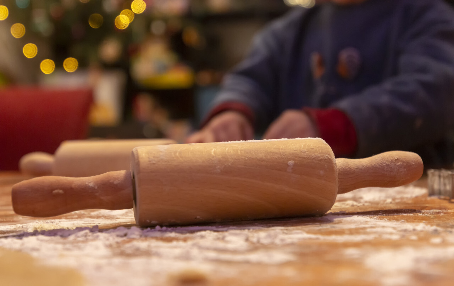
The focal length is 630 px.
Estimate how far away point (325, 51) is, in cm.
71.0
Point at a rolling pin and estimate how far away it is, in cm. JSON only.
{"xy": [219, 183], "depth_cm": 34.5}
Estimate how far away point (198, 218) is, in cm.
34.8
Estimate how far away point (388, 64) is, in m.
0.669
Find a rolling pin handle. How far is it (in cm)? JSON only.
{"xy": [72, 194], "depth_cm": 34.6}
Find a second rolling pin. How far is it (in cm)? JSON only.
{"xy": [86, 156], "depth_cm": 49.4}
